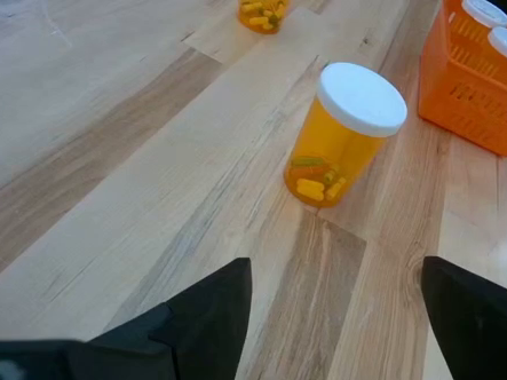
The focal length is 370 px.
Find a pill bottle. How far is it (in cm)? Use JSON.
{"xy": [356, 115], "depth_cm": 16.1}
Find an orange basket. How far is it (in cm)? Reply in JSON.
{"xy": [504, 116], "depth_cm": 28.1}
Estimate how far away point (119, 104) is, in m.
0.206
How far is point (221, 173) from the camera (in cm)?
20.3
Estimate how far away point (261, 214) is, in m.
0.196
